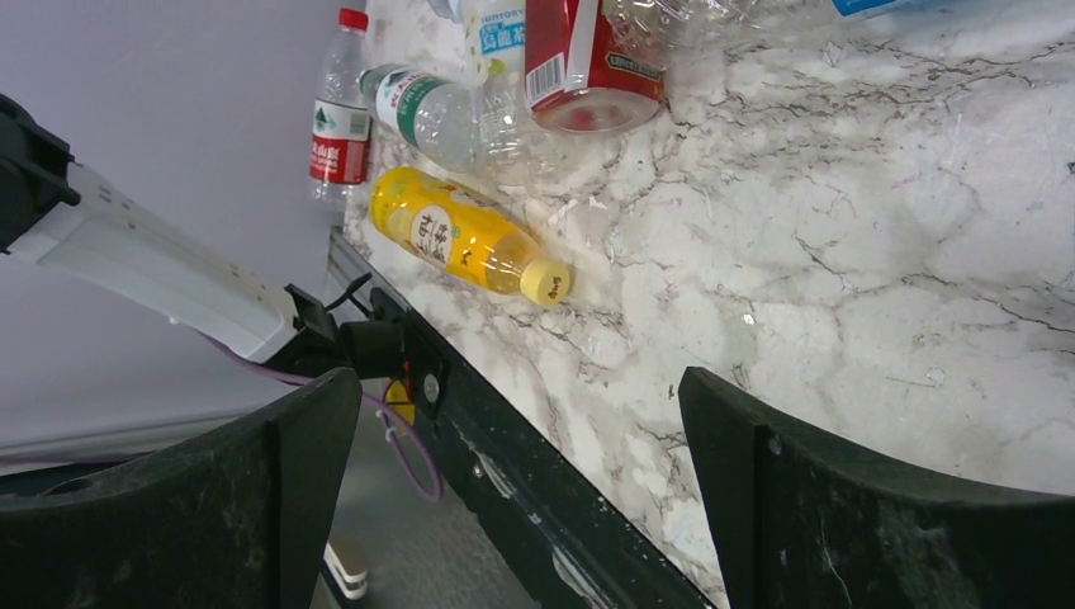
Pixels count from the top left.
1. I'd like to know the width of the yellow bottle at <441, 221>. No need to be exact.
6 centimeters
